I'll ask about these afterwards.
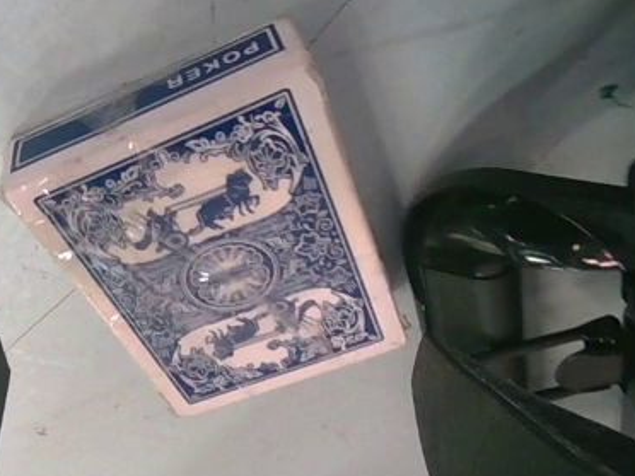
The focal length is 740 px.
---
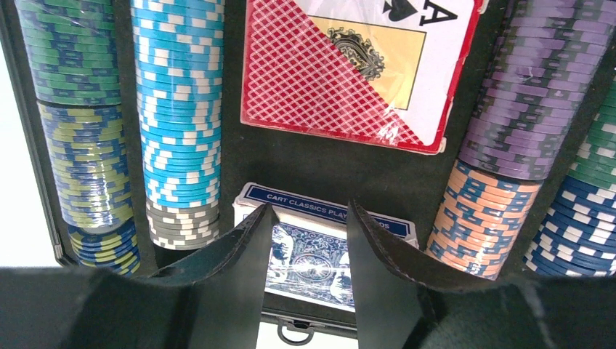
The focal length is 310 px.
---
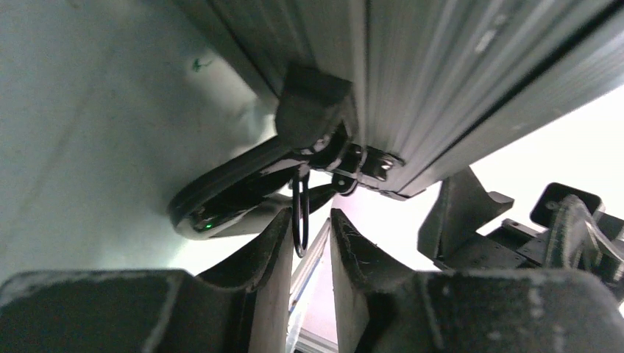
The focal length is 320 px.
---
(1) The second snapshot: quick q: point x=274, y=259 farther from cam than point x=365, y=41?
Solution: yes
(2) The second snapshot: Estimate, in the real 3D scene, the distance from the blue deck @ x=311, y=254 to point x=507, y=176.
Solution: 9.7 cm
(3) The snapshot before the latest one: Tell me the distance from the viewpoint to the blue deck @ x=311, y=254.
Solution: 16.1 cm
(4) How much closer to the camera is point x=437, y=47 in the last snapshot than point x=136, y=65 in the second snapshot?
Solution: 8.0 cm
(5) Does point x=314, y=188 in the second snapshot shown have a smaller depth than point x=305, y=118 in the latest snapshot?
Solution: no
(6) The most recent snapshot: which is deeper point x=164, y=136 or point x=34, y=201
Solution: point x=164, y=136
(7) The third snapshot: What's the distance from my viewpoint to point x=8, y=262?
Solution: 5.8 cm
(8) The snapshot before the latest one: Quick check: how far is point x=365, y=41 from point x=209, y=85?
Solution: 7.0 cm
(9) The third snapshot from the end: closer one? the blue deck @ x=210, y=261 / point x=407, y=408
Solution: the blue deck @ x=210, y=261
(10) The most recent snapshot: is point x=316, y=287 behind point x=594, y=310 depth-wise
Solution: yes
